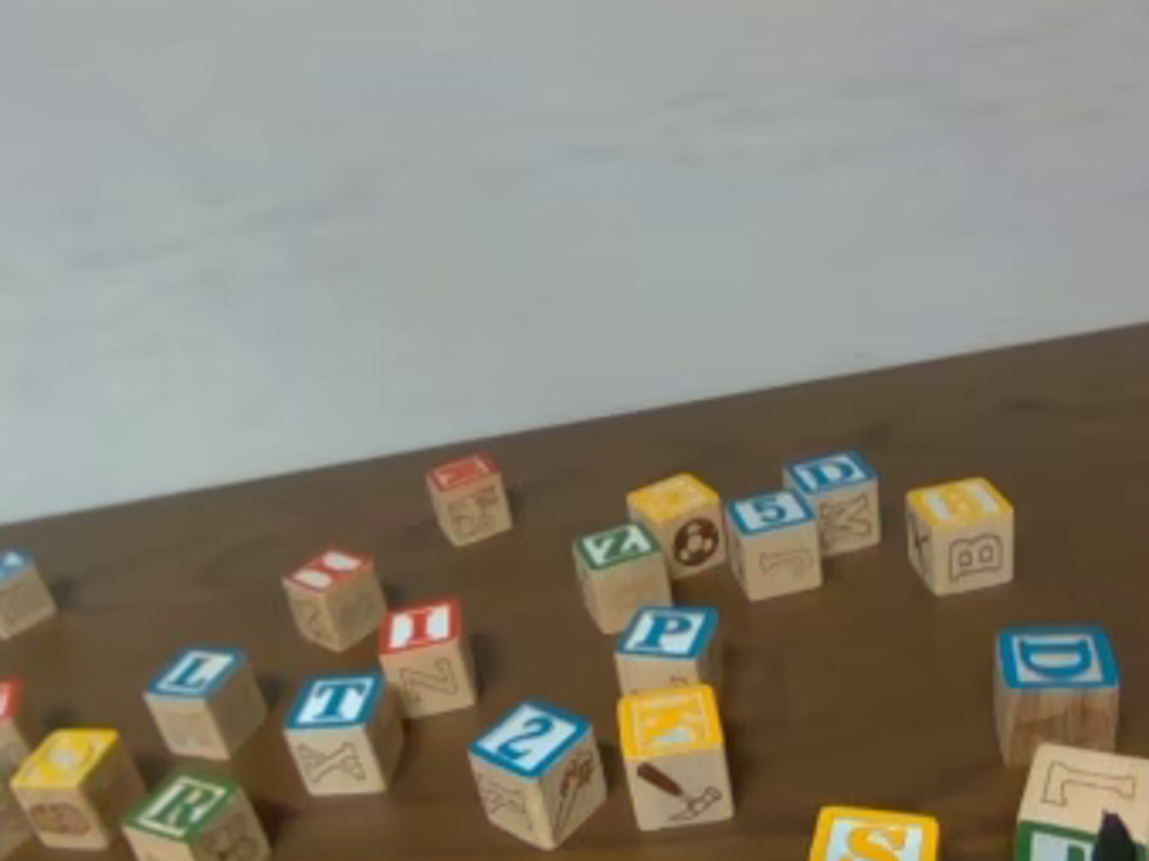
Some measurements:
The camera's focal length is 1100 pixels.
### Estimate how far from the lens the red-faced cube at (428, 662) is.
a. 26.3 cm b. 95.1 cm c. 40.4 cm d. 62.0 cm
c.

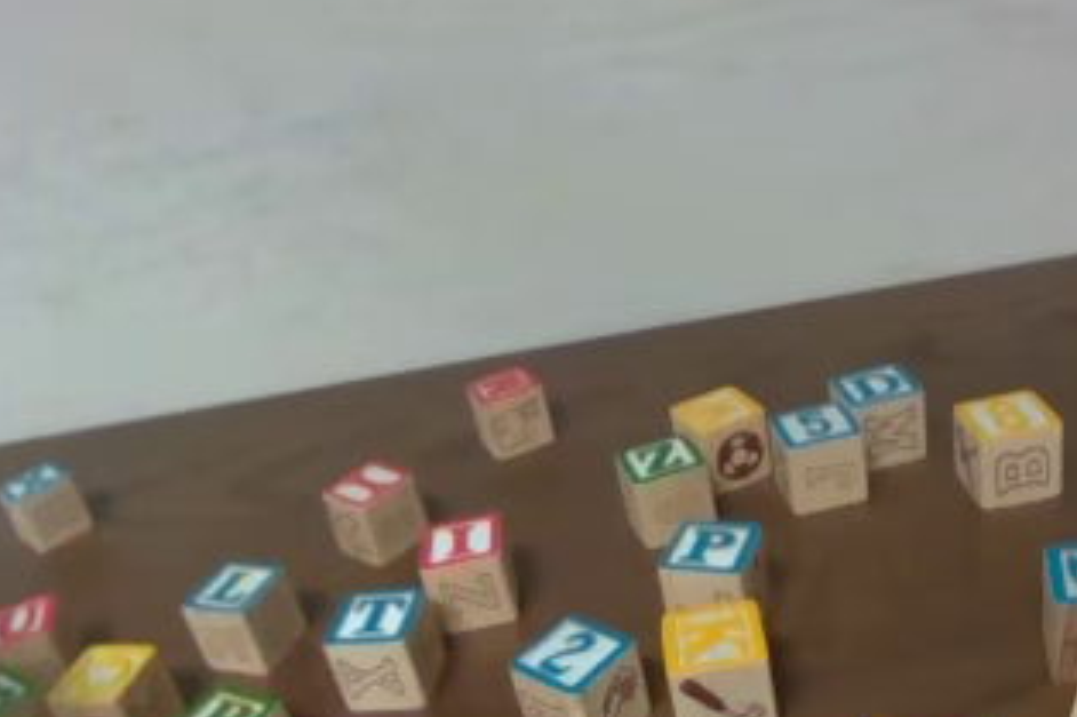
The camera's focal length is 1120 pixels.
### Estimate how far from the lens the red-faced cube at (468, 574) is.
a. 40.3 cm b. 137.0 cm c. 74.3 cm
a.

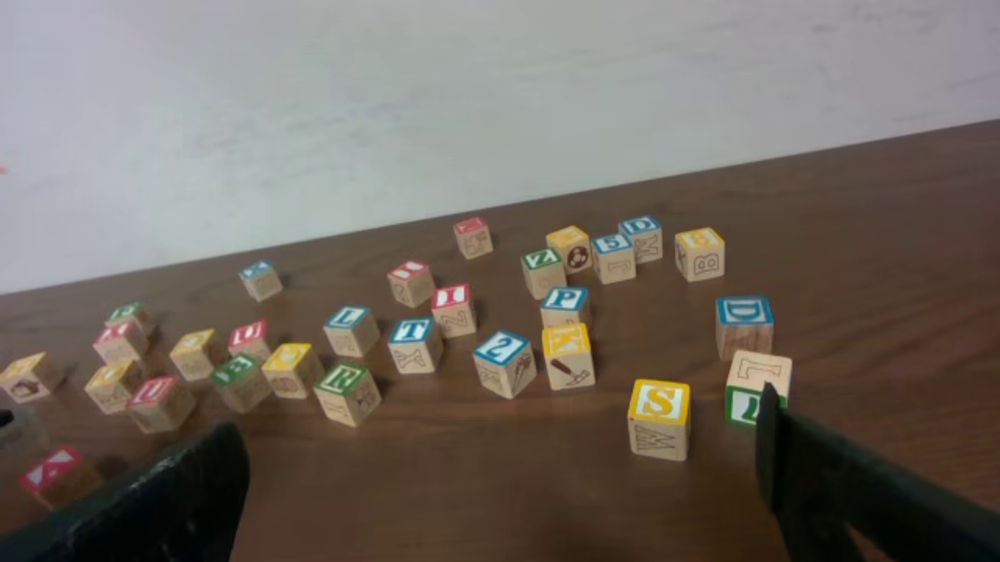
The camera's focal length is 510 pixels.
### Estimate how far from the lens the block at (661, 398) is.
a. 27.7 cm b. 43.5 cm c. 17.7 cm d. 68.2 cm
a.

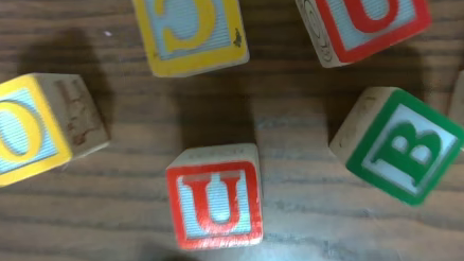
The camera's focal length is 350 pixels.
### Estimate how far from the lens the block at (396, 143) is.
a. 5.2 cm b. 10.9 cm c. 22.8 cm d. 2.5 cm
b.

